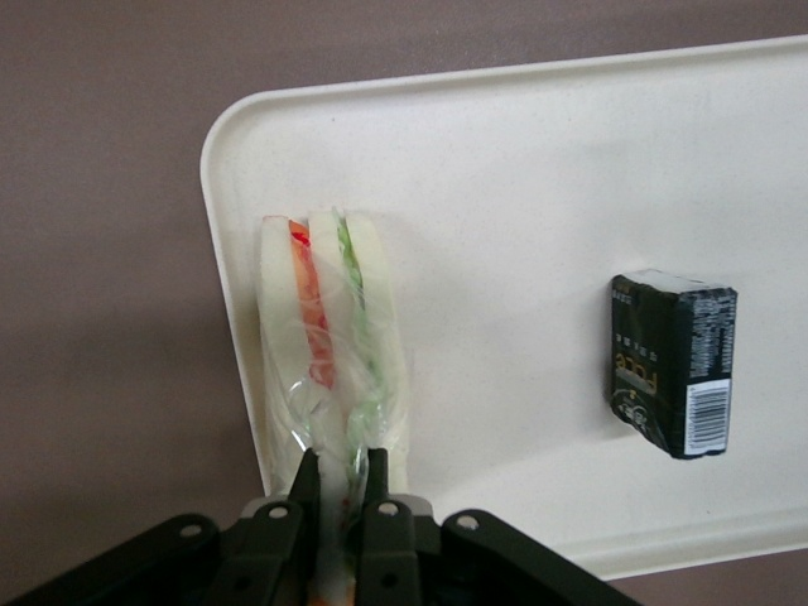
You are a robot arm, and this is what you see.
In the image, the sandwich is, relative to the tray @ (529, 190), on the left.
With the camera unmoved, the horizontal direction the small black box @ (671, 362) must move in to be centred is left.
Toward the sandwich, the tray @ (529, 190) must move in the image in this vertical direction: down.
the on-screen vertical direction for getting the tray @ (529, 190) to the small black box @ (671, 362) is down
